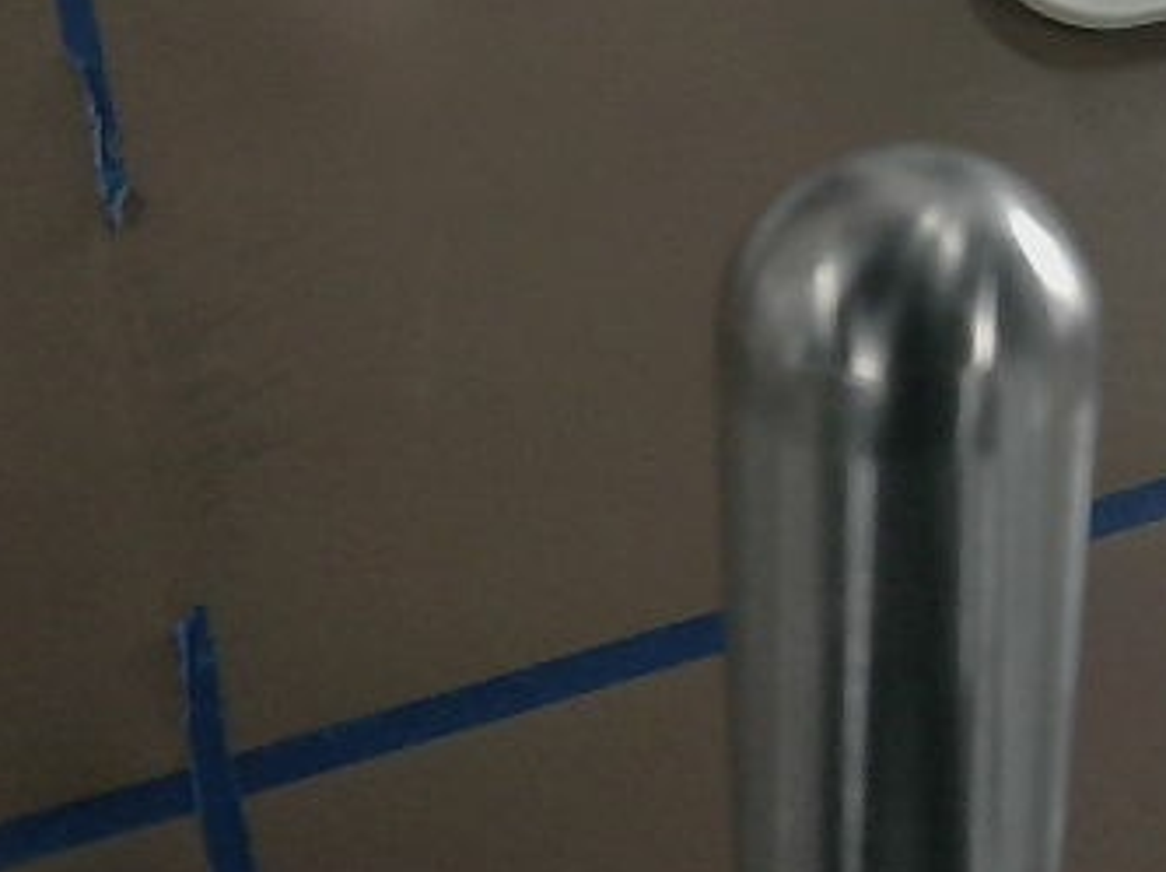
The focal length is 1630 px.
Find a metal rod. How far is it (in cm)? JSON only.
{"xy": [912, 355], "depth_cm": 9.2}
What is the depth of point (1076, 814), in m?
0.364
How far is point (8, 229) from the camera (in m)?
0.402
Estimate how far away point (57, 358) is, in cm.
39.1
